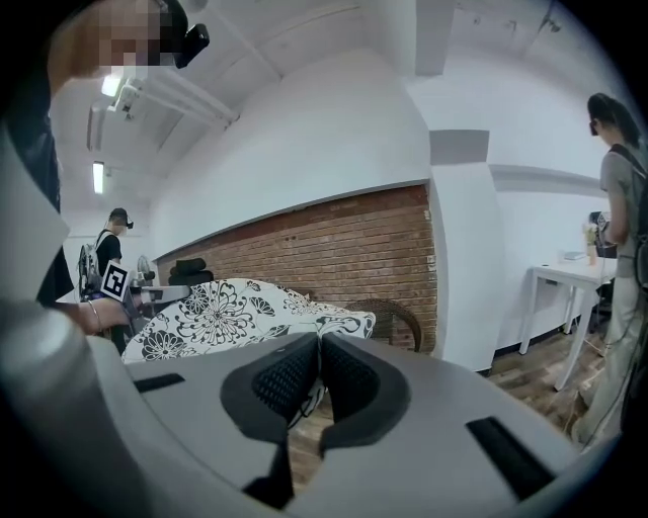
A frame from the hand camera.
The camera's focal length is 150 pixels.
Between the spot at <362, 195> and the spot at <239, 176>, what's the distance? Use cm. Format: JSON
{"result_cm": 123.2}
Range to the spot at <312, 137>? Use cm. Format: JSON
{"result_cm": 105.6}
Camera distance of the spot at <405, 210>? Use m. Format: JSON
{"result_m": 0.996}
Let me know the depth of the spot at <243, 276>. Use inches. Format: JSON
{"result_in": 61.6}
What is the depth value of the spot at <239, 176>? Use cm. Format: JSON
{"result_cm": 135.0}
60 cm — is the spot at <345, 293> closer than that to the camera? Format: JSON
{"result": false}
